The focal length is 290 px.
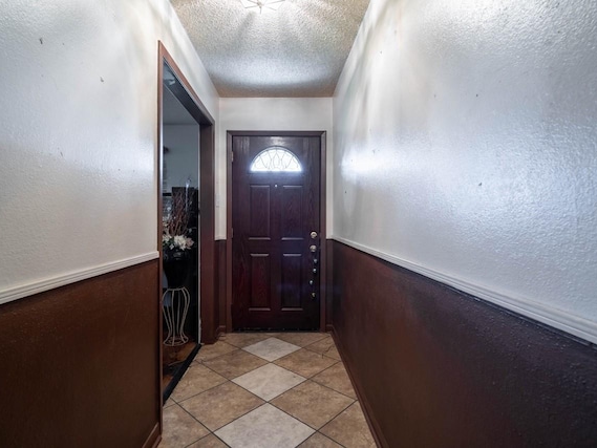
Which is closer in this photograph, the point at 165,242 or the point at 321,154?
the point at 165,242

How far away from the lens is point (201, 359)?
7.79 ft

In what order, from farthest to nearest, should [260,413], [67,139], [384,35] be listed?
[260,413] > [384,35] > [67,139]

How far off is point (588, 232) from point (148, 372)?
169 centimetres

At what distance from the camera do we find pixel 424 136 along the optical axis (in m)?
1.00

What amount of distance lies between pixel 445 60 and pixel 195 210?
2382 millimetres

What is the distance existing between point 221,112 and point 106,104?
6.33 ft

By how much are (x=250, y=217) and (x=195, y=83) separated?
128 cm

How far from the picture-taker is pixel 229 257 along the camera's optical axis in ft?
9.53

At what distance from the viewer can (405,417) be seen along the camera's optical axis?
116cm

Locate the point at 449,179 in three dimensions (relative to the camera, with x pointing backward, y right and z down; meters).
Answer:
(-0.86, 0.44, -0.13)

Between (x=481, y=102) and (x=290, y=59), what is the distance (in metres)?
1.86

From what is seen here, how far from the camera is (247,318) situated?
116 inches

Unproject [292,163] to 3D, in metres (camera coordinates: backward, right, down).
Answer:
(-2.94, -0.07, -0.62)

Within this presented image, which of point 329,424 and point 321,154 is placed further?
point 321,154

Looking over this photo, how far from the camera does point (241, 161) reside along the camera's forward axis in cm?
290

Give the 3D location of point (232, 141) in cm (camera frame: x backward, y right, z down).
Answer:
(-290, -67, -83)

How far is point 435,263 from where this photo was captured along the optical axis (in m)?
0.92

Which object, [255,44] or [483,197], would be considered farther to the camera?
[255,44]

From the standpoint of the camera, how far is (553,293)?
1.73 feet

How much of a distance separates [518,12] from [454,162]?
343 mm

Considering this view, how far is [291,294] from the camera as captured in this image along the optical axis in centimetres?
295

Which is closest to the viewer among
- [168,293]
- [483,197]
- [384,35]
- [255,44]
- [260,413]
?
[483,197]
